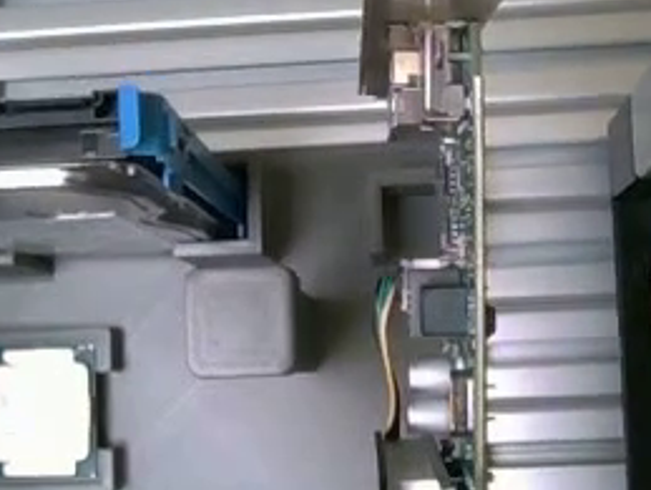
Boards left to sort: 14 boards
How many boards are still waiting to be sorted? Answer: 14 boards
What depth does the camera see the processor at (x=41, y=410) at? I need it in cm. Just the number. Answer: 38.6
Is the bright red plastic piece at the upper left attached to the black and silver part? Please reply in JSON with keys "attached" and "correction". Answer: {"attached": true, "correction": "The bright plastic piece is blue, not red."}
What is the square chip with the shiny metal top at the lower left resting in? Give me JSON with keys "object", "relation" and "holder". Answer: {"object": "square chip", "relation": "in", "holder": "grey holder"}
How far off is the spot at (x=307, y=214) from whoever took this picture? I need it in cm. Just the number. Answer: 39.9
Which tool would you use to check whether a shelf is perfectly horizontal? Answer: A spirit level
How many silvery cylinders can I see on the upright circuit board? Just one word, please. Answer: Two
